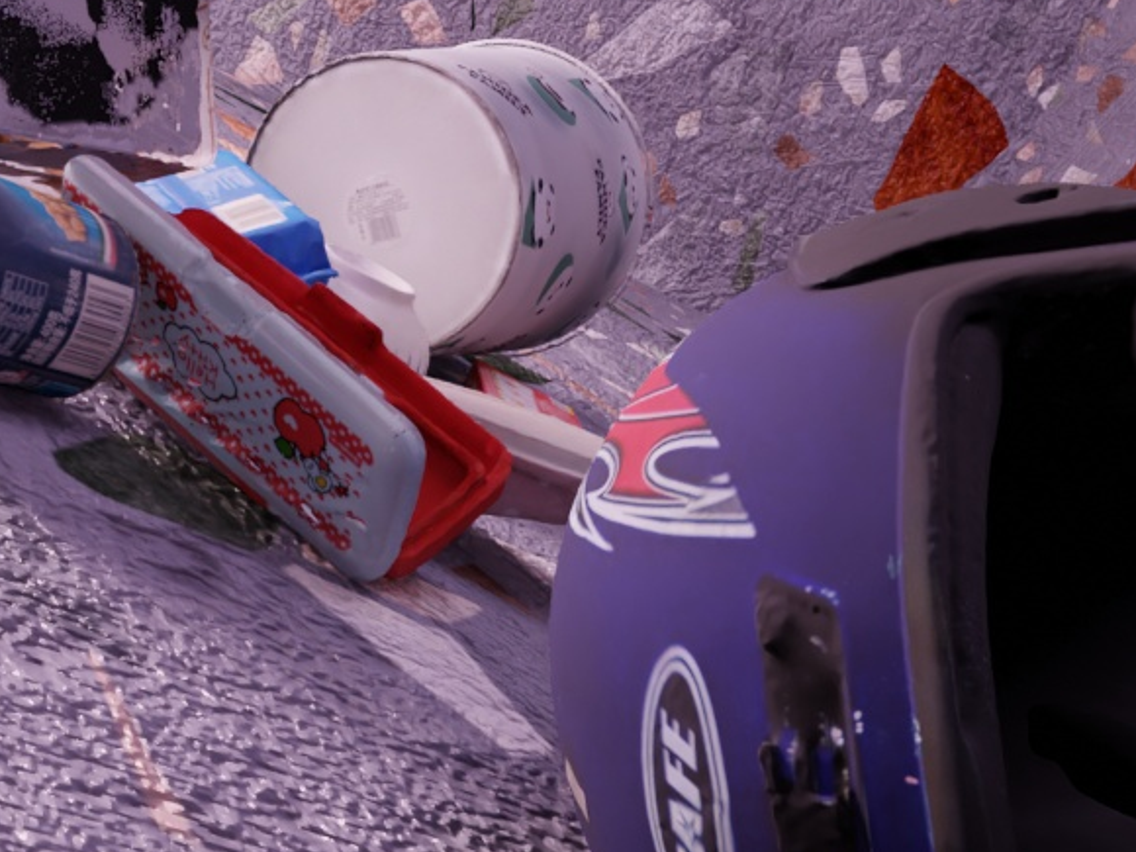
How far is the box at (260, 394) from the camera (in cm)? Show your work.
Edge pixels: (64, 169), (479, 516)
Physical span: about 21.3 cm
Apparent span = sqrt((479 - 64)^2 + (516 - 169)^2) = 541 px
Focal length: about 1800 px
Distance from the camera = focal length * physical span / apparent span = 1800 * 21.3 / 541 = 70.9 cm
